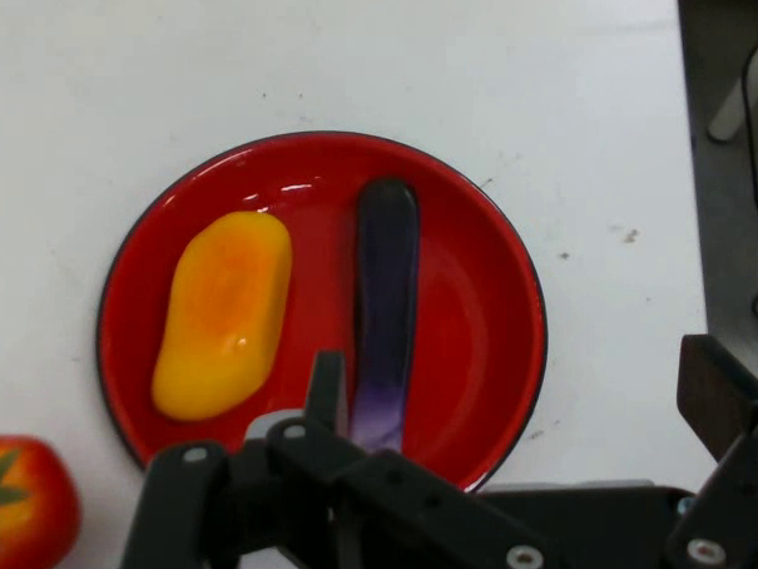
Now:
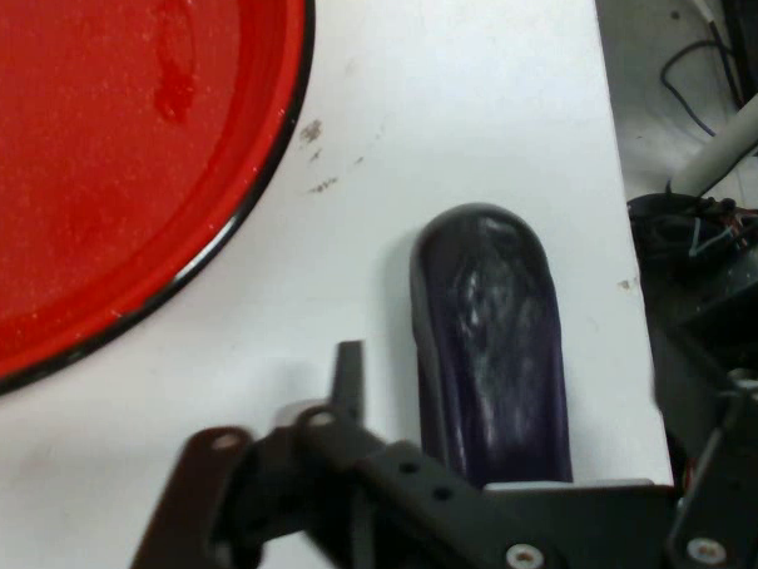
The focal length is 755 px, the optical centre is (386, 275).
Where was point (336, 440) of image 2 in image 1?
on the gripper
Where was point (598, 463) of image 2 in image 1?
out of view
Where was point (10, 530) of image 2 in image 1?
out of view
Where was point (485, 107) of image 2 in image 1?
[635, 397]
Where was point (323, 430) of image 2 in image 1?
on the gripper
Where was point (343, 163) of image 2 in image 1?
[547, 420]
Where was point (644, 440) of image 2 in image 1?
out of view
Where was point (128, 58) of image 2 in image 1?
[429, 340]
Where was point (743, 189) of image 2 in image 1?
out of view
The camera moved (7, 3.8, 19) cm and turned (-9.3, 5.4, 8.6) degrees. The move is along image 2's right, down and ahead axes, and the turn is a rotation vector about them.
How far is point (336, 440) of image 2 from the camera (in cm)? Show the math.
In image 1: it moves with the camera, so can't triangulate
Estimated depth ≈ 13.4 cm
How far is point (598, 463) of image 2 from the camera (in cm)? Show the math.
In image 1: out of view, so can't triangulate
Estimated depth ≈ 23.1 cm
